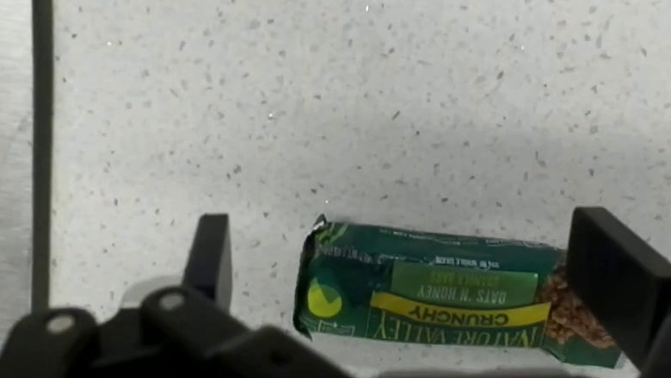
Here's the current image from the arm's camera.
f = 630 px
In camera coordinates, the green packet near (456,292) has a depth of 23.6cm.
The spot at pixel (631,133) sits 24.5cm from the camera.
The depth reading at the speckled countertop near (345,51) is 23.0cm.
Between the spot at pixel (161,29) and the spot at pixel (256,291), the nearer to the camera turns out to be the spot at pixel (161,29).
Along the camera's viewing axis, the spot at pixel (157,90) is 23.3cm out.
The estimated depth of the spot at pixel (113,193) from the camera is 24.6cm.
